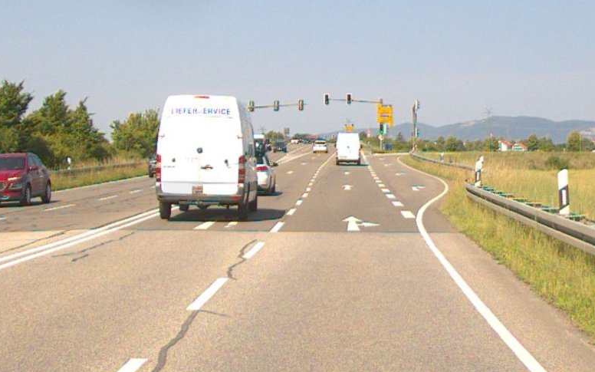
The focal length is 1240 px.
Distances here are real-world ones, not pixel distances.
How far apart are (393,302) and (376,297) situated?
546 mm

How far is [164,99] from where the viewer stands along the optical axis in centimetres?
2630

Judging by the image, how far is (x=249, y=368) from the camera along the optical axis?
9080 mm

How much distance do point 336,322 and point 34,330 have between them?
8.81 ft

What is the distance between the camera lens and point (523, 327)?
1119 centimetres

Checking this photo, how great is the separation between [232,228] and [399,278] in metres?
9.84

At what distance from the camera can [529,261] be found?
1757 cm

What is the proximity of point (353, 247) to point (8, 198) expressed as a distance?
20.1 m

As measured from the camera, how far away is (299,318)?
38.6 feet

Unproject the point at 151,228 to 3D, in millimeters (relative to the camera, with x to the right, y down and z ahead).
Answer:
(-2905, 815, 24931)

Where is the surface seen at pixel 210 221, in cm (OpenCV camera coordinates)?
(-191, 73, 2746)

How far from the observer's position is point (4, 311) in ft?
39.6

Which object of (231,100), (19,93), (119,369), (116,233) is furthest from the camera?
(19,93)

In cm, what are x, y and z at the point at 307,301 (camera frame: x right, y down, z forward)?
(10, 117, 1320)

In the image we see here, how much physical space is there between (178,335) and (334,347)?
4.67 ft

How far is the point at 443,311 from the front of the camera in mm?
12305

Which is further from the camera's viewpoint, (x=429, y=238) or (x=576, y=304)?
(x=429, y=238)

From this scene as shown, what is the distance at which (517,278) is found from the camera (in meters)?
15.6

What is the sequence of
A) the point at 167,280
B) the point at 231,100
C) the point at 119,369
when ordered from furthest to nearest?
the point at 231,100
the point at 167,280
the point at 119,369

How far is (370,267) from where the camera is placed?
55.7 feet

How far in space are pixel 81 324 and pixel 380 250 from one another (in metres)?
9.06

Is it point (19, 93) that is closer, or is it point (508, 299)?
point (508, 299)
